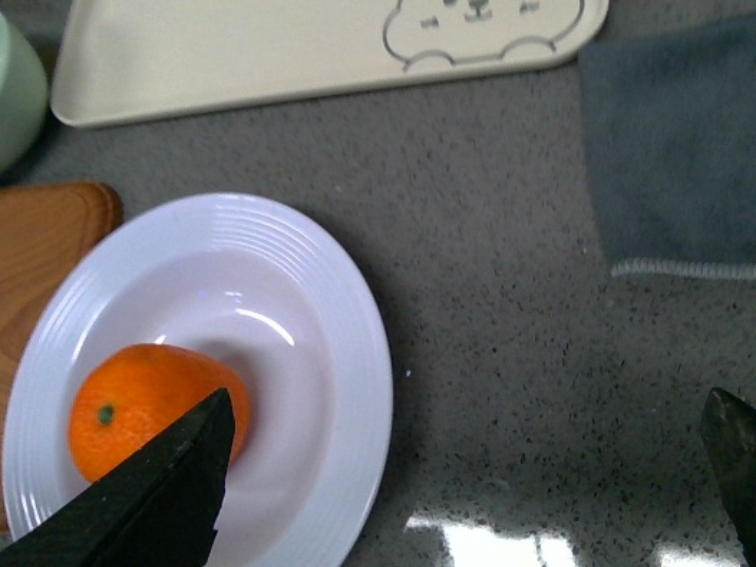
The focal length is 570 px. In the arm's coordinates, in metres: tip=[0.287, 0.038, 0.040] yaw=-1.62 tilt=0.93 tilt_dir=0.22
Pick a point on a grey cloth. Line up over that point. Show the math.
Grey cloth: at (726, 125)
Where the gripper would land: (548, 456)
Offset right in the picture ≈ 0.089 m
Offset up in the picture ≈ 0.142 m
Picture right, in the arm's axes = (cos(yaw), sin(yaw)) = (cos(-1.62), sin(-1.62)) = (-0.049, -0.999)
Picture up, in the arm's axes = (-sin(yaw), cos(yaw)) = (0.999, -0.049)
Move = offset right × picture right + offset up × picture up = 0.089 × (-0.049, -0.999) + 0.142 × (0.999, -0.049) = (0.137, -0.096) m
Target = tip + move = (0.287, 0.038) + (0.137, -0.096) = (0.424, -0.058) m
Length of the move = √(0.137² + (-0.096)²) = 0.167 m
Lined up before the move (within 0.02 m)? 0.167 ≥ 0.02, so no
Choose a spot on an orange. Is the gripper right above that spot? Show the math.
Orange: at (148, 383)
Where the gripper would land: (548, 456)
Offset right in the picture ≈ -0.155 m
Offset up in the picture ≈ 0.024 m
Picture right, in the arm's axes = (cos(yaw), sin(yaw)) = (cos(-1.62), sin(-1.62)) = (-0.049, -0.999)
Picture up, in the arm's axes = (-sin(yaw), cos(yaw)) = (0.999, -0.049)
Move = offset right × picture right + offset up × picture up = -0.155 × (-0.049, -0.999) + 0.024 × (0.999, -0.049) = (0.032, 0.154) m
Target = tip + move = (0.287, 0.038) + (0.032, 0.154) = (0.319, 0.192) m
Length of the move = √(0.032² + 0.154²) = 0.157 m
Lined up (within 0.02 m)? 0.157 ≥ 0.02, so no
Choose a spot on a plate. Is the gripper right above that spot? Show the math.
Plate: at (231, 276)
Where the gripper would land: (548, 456)
Offset right in the picture ≈ -0.158 m
Offset up in the picture ≈ 0.090 m
Picture right, in the arm's axes = (cos(yaw), sin(yaw)) = (cos(-1.62), sin(-1.62)) = (-0.049, -0.999)
Picture up, in the arm's axes = (-sin(yaw), cos(yaw)) = (0.999, -0.049)
Move = offset right × picture right + offset up × picture up = -0.158 × (-0.049, -0.999) + 0.090 × (0.999, -0.049) = (0.098, 0.153) m
Target = tip + move = (0.287, 0.038) + (0.098, 0.153) = (0.385, 0.191) m
Length of the move = √(0.098² + 0.153²) = 0.182 m
Lined up (within 0.02 m)? 0.182 ≥ 0.02, so no
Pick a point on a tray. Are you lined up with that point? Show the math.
Tray: at (194, 17)
Where the gripper would land: (548, 456)
Offset right in the picture ≈ -0.219 m
Offset up in the picture ≈ 0.289 m
Picture right, in the arm's axes = (cos(yaw), sin(yaw)) = (cos(-1.62), sin(-1.62)) = (-0.049, -0.999)
Picture up, in the arm's axes = (-sin(yaw), cos(yaw)) = (0.999, -0.049)
Move = offset right × picture right + offset up × picture up = -0.219 × (-0.049, -0.999) + 0.289 × (0.999, -0.049) = (0.299, 0.205) m
Target = tip + move = (0.287, 0.038) + (0.299, 0.205) = (0.586, 0.243) m
Length of the move = √(0.299² + 0.205²) = 0.363 m
Lined up (within 0.02 m)? 0.363 ≥ 0.02, so no
